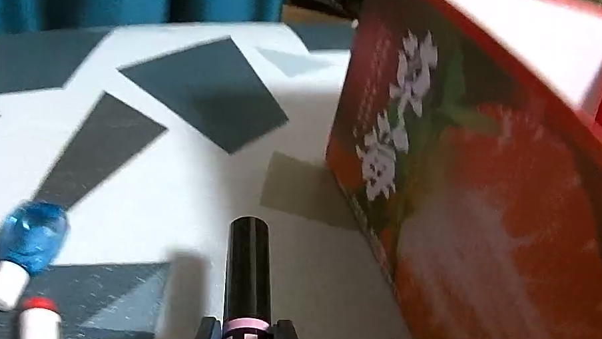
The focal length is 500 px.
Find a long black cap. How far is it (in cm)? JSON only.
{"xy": [250, 254], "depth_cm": 16.2}
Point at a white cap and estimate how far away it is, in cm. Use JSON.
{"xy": [10, 280], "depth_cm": 19.2}
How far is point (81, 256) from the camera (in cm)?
22.2
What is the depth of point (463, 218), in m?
0.17
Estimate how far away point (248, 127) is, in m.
0.31
